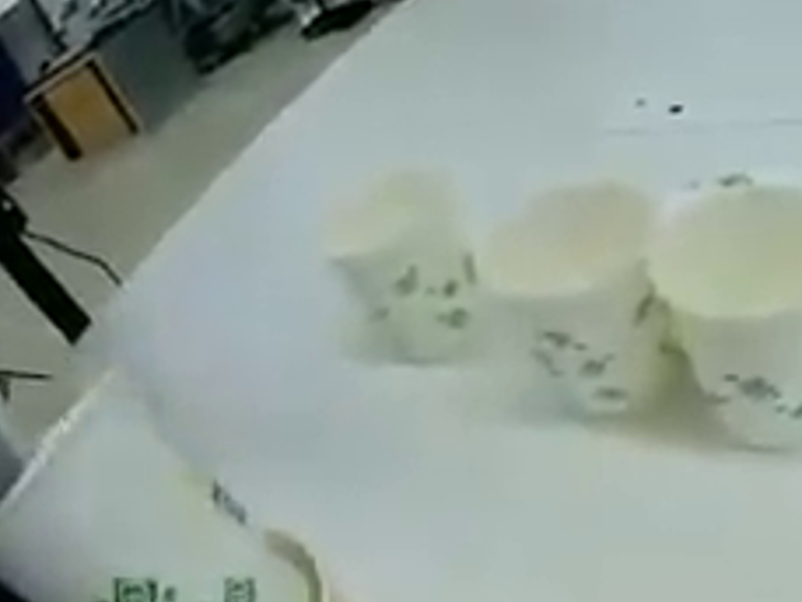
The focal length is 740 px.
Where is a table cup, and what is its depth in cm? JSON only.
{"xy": [401, 260], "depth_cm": 33.8}
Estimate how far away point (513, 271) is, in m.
0.281
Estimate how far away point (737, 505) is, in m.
0.267
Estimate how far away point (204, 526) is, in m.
0.190
